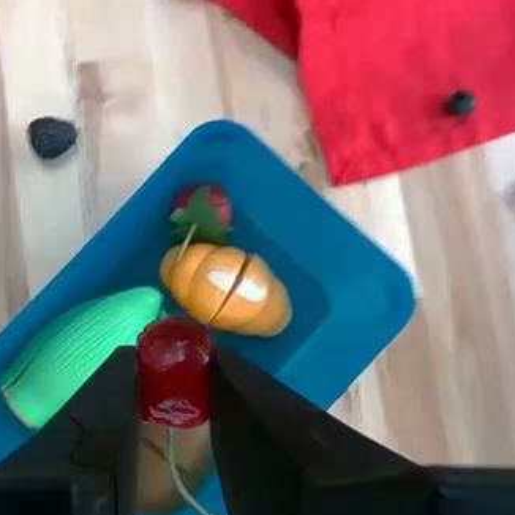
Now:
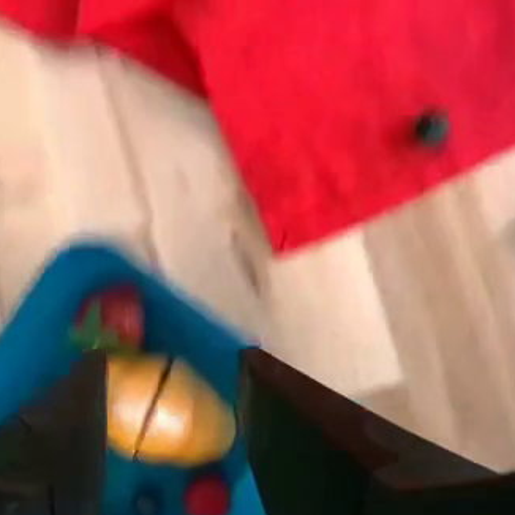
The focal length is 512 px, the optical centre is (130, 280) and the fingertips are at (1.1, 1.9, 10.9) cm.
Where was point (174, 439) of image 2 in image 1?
[247, 311]
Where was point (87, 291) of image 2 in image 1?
[198, 178]
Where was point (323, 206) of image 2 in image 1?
[373, 152]
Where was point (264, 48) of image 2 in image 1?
[345, 19]
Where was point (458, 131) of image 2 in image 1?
[478, 111]
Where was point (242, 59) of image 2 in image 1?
[330, 22]
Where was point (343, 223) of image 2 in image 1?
[387, 168]
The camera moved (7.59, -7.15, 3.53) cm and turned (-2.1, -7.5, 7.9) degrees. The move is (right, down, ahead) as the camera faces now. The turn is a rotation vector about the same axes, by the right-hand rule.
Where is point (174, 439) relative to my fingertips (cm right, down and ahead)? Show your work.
Same point in image 1: (247, 311)
Lens distortion: small
With the camera's turn undone = (247, 311) rotated by (2.1, 7.5, -7.9) degrees = (322, 271)
Shift in y = 271 - 439 = -168 px
Pixels from centre = 271 - 280 = -9 px
Depth = (focal length * move down - pixels from centre * move ahead) / shift = (512 * (-7.15) - (-9) * 3.53) / (-168) = (-3660.8 - (-31.77)) / (-168) = -3629.03 / (-168) = 21.6 cm
Right of the camera = (x - centre x) * depth / focal length = (174 - 130) * 21.6 / 512 = 1.9 cm
Down from the camera = (y - centre y) * depth / focal length = (439 - 280) * 21.6 / 512 = 6.7 cm
From the fingertips = (right, down, depth) - fingertips = (1.9, 6.7, 21.6) - (1.1, 1.9, 10.9) = (0.8, 4.8, 10.7) cm
If I closed now, would that point be between the fingertips? no
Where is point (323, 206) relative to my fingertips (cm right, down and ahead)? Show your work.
Same point in image 1: (373, 152)
Lens distortion: small
With the camera's turn undone = (373, 152) rotated by (2.1, 7.5, -7.9) degrees = (441, 82)
Shift in y = 82 - 206 = -124 px
Pixels from centre = 82 - 280 = -198 px
Depth = (focal length * move down - pixels from centre * move ahead) / shift = (512 * (-7.15) - (-198) * 3.53) / (-124) = (-3660.8 - (-698.94)) / (-124) = -2961.86 / (-124) = 23.9 cm
Right of the camera = (x - centre x) * depth / focal length = (323 - 130) * 23.9 / 512 = 9.0 cm
Down from the camera = (y - centre y) * depth / focal length = (206 - 280) * 23.9 / 512 = -3.5 cm
From the fingertips = (right, down, depth) - fingertips = (9.0, -3.5, 23.9) - (1.1, 1.9, 10.9) = (7.9, -5.4, 13.0) cm
If I closed now, would that point be between the fingertips? no
